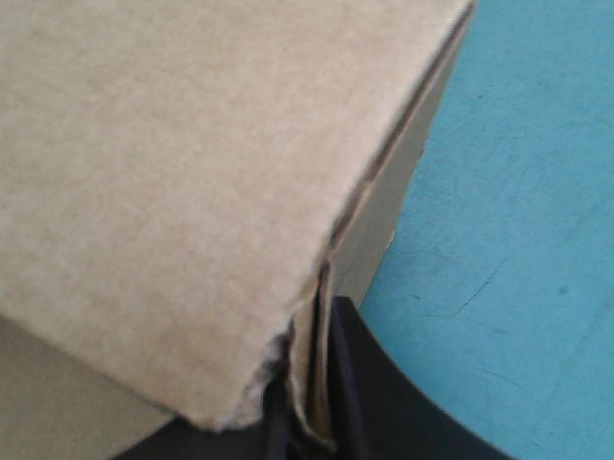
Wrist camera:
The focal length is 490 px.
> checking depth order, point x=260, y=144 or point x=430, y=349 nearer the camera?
point x=260, y=144
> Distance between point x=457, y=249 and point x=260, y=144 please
~8.2 in
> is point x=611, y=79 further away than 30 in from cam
no
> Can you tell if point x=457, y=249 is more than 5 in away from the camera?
yes
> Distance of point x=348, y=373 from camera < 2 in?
no
